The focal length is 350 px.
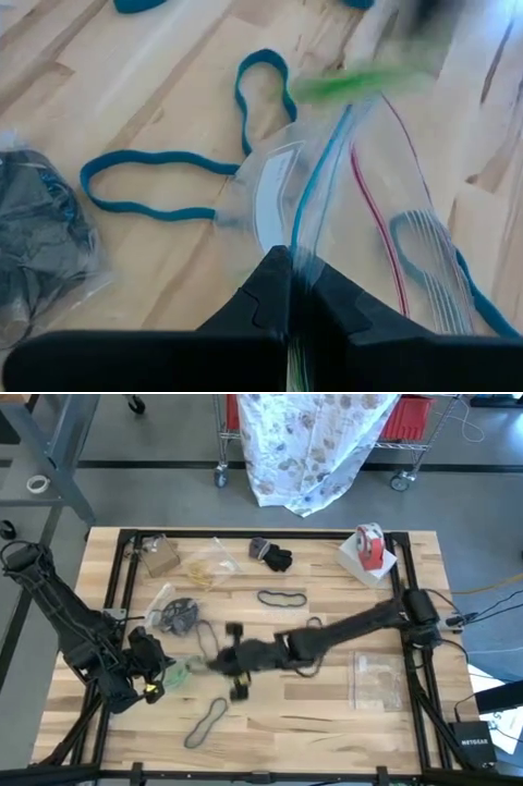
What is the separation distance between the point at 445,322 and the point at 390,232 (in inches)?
2.91

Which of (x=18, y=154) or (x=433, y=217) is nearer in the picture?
(x=18, y=154)

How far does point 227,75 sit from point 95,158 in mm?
144

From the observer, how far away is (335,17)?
1.249ft

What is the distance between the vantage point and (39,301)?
206 millimetres

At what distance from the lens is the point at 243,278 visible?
25.4 centimetres

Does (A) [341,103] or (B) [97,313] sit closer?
(B) [97,313]

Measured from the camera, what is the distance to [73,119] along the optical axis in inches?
11.69

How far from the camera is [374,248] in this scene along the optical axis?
0.277 meters

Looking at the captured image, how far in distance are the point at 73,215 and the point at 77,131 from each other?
10.3 cm

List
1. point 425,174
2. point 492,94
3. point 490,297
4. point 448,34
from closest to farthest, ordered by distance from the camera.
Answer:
point 490,297, point 425,174, point 492,94, point 448,34

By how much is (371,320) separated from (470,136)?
0.331m

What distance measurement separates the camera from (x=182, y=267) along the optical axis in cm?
25.5

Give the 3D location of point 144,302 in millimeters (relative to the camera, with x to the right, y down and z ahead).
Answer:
(-82, 75, 242)

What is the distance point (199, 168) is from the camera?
0.952 feet

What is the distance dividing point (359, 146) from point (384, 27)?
0.161 metres

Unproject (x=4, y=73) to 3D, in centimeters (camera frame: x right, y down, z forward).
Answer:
(-23.6, -11.2, 30.9)

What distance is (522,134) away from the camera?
1.117 feet

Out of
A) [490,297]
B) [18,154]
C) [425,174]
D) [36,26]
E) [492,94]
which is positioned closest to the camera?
[18,154]

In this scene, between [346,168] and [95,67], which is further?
[95,67]

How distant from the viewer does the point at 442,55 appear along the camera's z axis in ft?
1.228

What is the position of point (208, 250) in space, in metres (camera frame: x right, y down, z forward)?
(-0.041, 0.041, 0.262)

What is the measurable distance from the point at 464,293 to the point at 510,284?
4.1cm
